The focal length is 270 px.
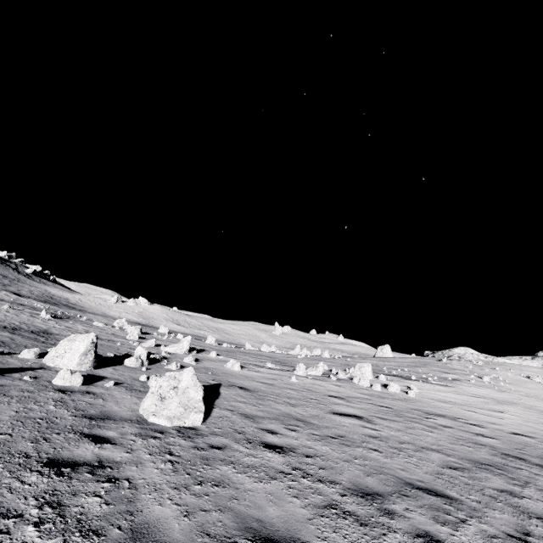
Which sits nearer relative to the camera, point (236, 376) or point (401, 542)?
point (401, 542)

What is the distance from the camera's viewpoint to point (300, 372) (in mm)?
18734

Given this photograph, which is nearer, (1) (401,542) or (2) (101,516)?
(2) (101,516)

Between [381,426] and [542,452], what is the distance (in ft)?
20.6

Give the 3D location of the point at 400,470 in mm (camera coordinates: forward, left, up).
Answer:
(6527, -3111, -4783)

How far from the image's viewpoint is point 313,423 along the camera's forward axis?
891cm

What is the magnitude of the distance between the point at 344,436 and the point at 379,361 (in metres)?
30.6

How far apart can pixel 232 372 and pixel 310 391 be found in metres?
4.62

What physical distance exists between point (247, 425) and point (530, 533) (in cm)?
599

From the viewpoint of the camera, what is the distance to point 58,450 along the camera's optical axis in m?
4.54

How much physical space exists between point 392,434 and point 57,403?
9995mm

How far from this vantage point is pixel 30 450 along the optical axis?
435 cm

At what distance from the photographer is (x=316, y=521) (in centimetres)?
405

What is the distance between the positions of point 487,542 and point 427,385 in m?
20.4

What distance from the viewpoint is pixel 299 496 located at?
4.61m

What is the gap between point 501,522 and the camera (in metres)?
5.05

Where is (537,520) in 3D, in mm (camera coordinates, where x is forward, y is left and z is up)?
(5383, -5273, -4937)

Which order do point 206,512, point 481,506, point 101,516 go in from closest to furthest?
1. point 101,516
2. point 206,512
3. point 481,506

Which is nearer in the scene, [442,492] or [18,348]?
[442,492]

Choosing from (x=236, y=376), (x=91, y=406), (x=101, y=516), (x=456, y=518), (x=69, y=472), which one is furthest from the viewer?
(x=236, y=376)

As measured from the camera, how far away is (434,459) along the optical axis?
7.74 m

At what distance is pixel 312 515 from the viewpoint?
418cm

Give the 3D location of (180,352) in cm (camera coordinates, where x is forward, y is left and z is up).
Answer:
(2011, 676, -600)
